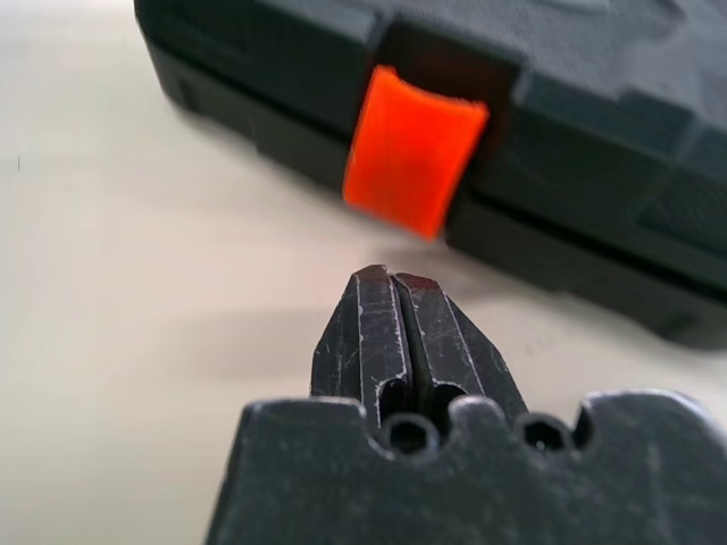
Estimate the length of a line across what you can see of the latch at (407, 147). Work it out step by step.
Physical size ≈ 3.5 cm
Endpoints: (378, 217), (431, 93)
Apparent size = √((431 − 378)² + (217 − 93)²) = 135 px
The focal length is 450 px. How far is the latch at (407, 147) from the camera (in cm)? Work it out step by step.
Distance from the camera = focal length × physical size ÷ apparent size = 450 × 3.5 ÷ 135 = 11.7 cm
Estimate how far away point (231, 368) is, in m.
0.114
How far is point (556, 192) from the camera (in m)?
0.111
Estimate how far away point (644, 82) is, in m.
0.100
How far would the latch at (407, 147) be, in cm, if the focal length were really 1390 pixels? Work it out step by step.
Distance from the camera = focal length × physical size ÷ apparent size = 1390 × 3.5 ÷ 135 = 36.0 cm
